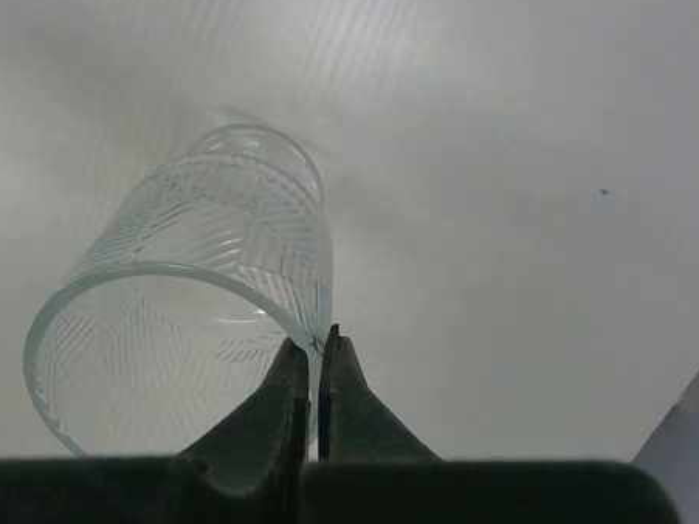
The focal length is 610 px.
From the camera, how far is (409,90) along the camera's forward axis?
0.27 m

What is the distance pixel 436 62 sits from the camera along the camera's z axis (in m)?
0.26

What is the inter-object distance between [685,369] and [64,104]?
0.35 meters

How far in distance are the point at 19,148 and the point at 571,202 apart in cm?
25.0

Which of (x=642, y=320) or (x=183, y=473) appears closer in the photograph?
(x=183, y=473)

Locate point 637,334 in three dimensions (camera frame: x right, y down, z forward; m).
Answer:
(0.160, 0.040, 0.336)

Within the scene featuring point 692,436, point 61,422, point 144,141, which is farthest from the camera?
point 692,436

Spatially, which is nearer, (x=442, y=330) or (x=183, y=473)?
(x=183, y=473)

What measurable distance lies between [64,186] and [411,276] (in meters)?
0.16

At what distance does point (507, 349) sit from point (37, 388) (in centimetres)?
24.3

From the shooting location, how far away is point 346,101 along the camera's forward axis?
262 mm

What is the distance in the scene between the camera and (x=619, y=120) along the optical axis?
11.29 inches

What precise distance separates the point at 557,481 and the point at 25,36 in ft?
0.86

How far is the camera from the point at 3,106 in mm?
240

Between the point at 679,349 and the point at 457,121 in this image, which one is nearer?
the point at 457,121

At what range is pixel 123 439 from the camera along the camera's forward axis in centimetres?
15.6

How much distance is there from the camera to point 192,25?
0.24 meters

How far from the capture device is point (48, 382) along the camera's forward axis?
0.465 ft

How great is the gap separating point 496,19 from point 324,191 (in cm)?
10.4

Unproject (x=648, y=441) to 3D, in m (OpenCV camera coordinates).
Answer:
(0.194, 0.116, 0.391)

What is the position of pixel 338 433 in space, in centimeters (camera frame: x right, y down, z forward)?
(-0.2, 2.4, 8.5)

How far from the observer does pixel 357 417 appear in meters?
0.09

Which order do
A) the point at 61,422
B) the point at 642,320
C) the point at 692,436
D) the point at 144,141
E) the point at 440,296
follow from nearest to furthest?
the point at 61,422 < the point at 144,141 < the point at 440,296 < the point at 642,320 < the point at 692,436
